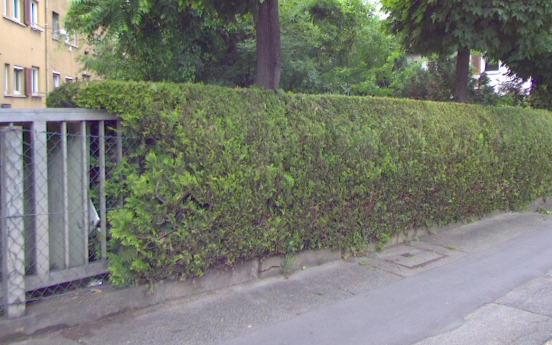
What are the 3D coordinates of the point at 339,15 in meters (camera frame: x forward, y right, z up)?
(12.66, 1.55, 3.69)

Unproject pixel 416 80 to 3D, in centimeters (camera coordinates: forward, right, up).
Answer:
(1363, 359, 229)

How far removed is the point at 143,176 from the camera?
3617 millimetres

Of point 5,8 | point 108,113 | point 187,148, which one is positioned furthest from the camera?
point 5,8

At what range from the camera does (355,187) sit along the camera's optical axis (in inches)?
210

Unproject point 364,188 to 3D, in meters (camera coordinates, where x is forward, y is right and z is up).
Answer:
(5.39, 0.87, -0.15)

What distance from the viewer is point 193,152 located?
380 cm

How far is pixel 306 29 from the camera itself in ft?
40.2

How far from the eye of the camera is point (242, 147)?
414cm

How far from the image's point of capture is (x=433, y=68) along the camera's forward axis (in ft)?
44.5

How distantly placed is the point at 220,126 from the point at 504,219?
5442 millimetres

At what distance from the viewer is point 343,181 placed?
16.8 ft

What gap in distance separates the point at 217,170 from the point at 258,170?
0.43 metres

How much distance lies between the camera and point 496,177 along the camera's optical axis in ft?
25.4

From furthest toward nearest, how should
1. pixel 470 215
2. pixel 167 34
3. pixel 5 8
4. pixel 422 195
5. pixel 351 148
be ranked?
1. pixel 5 8
2. pixel 167 34
3. pixel 470 215
4. pixel 422 195
5. pixel 351 148

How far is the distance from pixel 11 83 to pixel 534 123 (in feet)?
61.5

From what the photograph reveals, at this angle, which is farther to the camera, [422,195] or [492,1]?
[492,1]

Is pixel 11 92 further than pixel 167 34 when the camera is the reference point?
Yes

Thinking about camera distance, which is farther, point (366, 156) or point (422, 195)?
point (422, 195)

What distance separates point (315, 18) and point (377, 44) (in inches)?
72.1

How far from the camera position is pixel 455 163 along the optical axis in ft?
22.3

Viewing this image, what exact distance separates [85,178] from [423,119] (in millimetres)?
3924

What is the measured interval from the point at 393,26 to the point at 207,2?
177 inches
